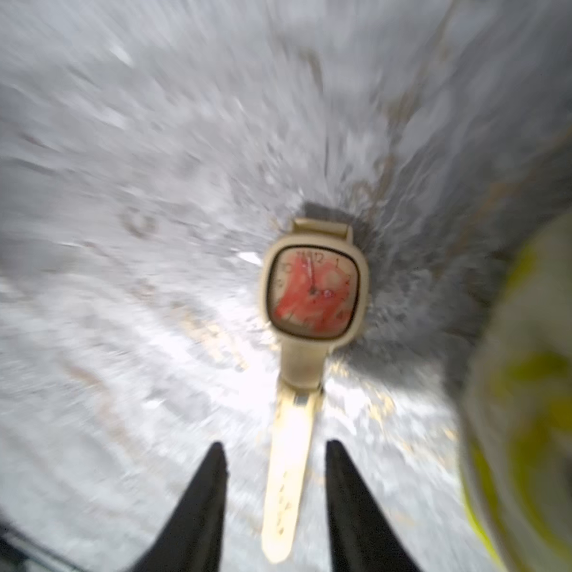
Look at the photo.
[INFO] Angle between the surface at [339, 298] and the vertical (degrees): 79
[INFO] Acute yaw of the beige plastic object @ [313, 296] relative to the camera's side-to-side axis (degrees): 87
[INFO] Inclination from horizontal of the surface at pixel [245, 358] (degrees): 0
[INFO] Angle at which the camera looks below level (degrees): 65
